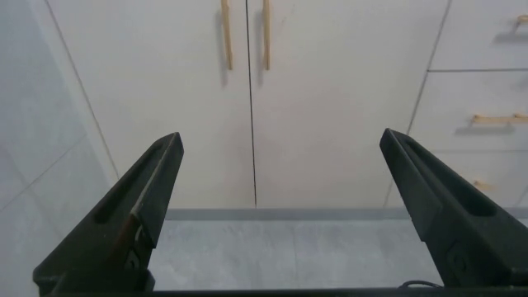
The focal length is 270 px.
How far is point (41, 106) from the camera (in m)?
0.546
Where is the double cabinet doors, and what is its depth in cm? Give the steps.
Pixel: (331, 107)
Opposite edges: (91, 104), (414, 104)
Span in the image = 414 - 91 = 323 px
Actual span ≈ 78.3 cm
Distance = focal length × actual span / span in the image = 270 × 78.3 / 323 = 65.5 cm
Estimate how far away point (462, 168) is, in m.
0.764
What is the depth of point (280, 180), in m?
0.784
